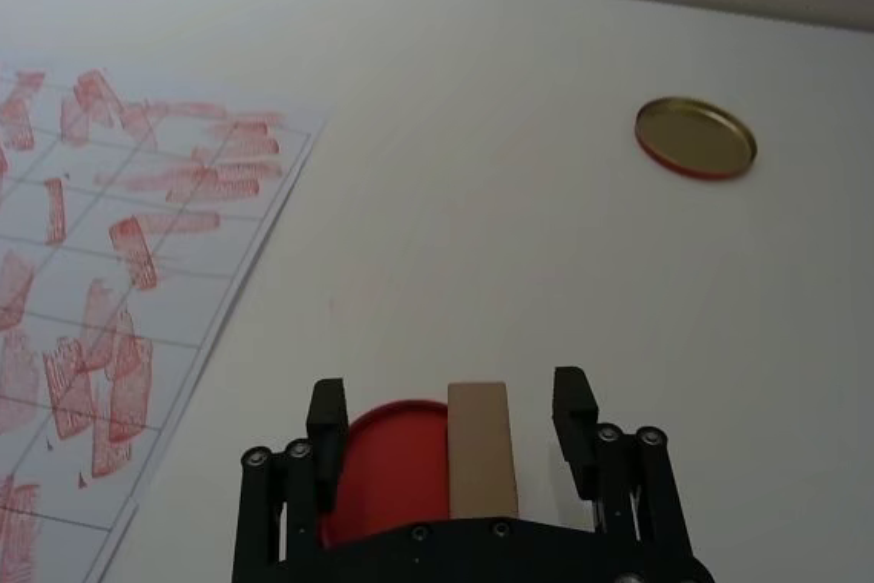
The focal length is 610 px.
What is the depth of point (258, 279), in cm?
25.6
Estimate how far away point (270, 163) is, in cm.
30.0
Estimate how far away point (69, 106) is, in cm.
31.3
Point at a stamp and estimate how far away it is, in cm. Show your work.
Pixel: (480, 447)
Opposite edges: (447, 450), (512, 448)
Size in pixels = √((512 - 447)² + (450 - 448)²) = 65 px
Physical size ≈ 2.0 cm
Depth = focal length · physical size / size in pixels = 610 · 2.0 / 65 = 18.8 cm
